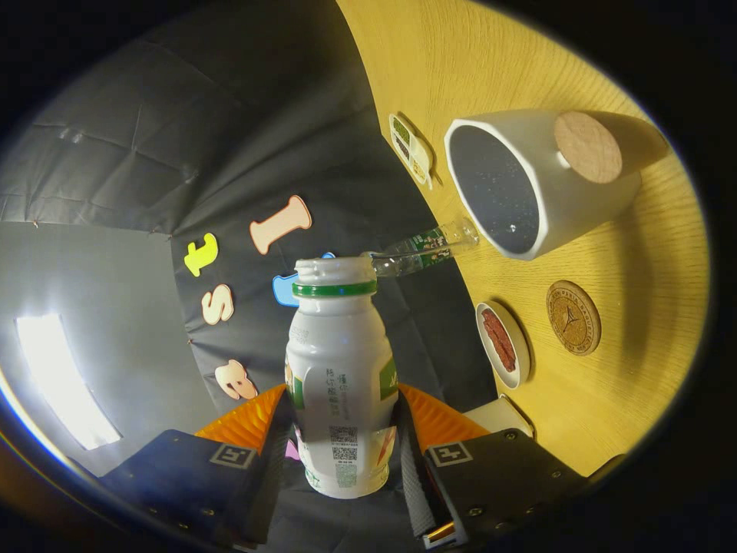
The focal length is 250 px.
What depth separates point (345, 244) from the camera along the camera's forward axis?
2.762 ft

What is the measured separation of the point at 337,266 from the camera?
9.8 cm

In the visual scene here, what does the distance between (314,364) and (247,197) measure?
1.071m

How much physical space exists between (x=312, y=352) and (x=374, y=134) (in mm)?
967

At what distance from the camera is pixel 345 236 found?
84.5 cm

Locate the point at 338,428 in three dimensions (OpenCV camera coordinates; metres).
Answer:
(-0.012, 0.079, 0.094)

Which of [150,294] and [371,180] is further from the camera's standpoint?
[150,294]

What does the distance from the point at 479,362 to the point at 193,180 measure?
1445mm

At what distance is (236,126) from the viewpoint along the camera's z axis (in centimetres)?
71.7

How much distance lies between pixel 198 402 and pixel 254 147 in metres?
1.491

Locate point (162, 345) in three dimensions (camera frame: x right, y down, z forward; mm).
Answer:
(-1137, 431, 1004)

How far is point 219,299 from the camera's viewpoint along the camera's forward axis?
0.983 metres

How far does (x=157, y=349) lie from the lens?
3.209ft

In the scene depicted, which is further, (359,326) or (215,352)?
(215,352)

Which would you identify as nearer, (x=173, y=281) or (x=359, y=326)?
(x=359, y=326)

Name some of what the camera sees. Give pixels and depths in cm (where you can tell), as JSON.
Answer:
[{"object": "white cup", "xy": [539, 180]}, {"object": "clear plastic bottle", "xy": [423, 253]}, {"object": "small white dish", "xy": [502, 344], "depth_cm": 35.5}, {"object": "yellow wooden table", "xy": [616, 399]}, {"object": "round cork coaster", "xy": [573, 316]}, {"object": "small white juice bottle", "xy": [340, 369], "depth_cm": 9.3}]

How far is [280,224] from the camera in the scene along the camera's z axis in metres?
0.913

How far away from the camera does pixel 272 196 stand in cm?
93.5
